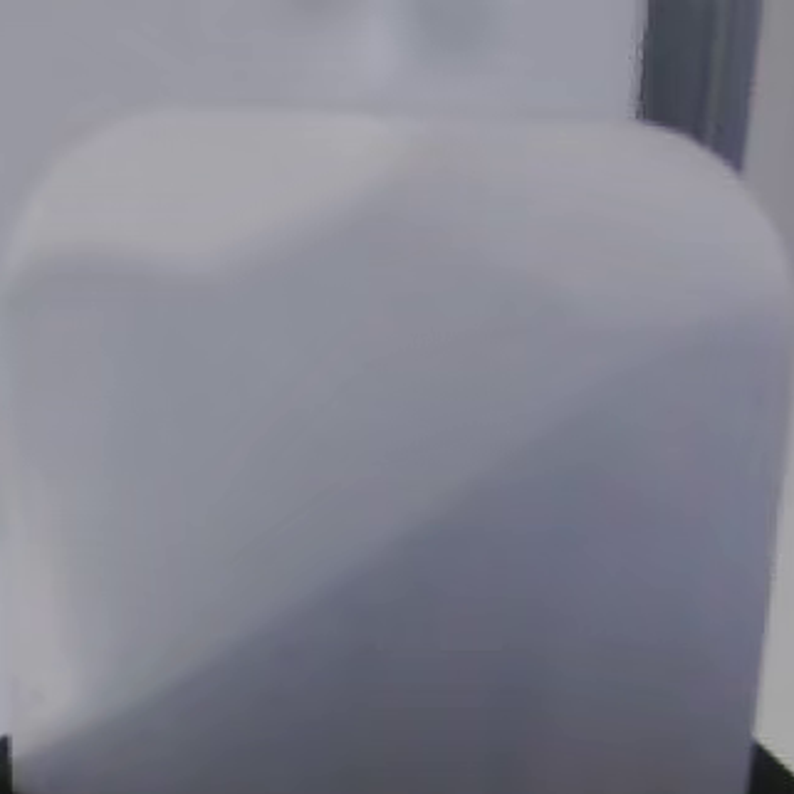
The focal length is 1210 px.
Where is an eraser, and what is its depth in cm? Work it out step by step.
Pixel: (394, 547)
Edge pixels: (18, 646), (760, 646)
Size in the image = 760 − 18 = 742 px
True size ≈ 5.9 cm
Distance from the camera = focal length × true size / size in the image = 1210 × 5.9 / 742 = 9.6 cm
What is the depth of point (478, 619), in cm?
9.5
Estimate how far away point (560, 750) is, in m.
0.098
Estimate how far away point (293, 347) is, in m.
0.091
